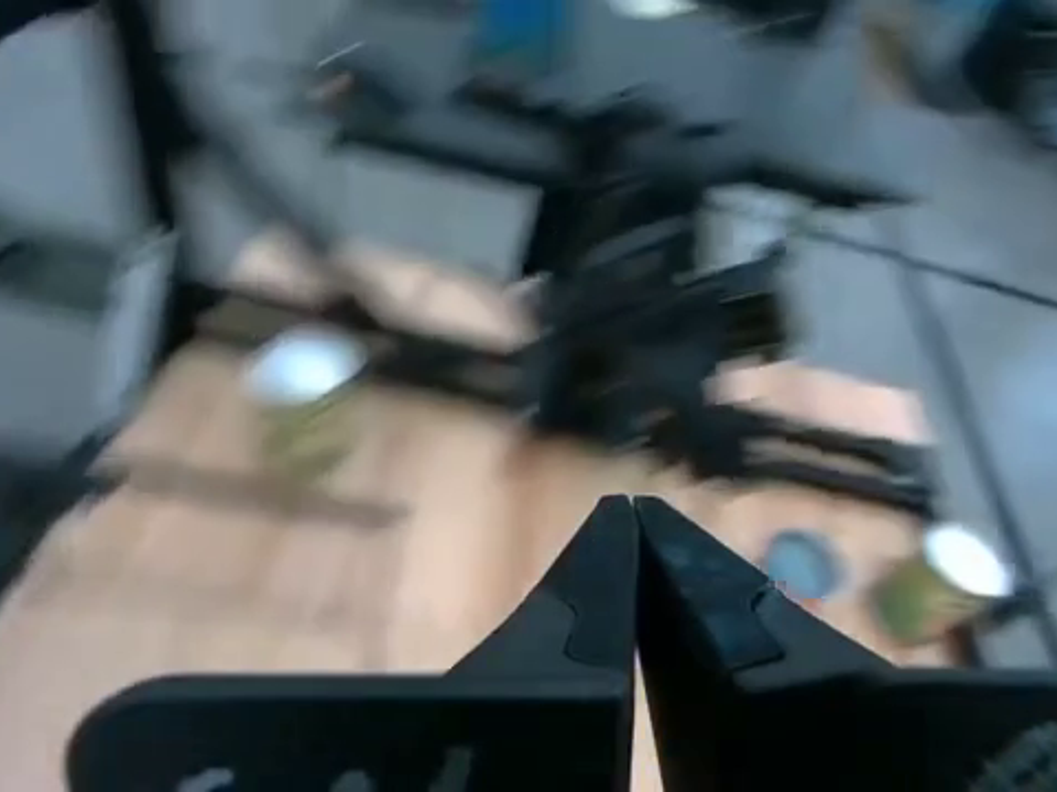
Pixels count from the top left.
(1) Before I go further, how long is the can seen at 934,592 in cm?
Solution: ~11.3 centimeters
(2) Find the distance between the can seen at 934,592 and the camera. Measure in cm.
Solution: ~57.2 centimeters
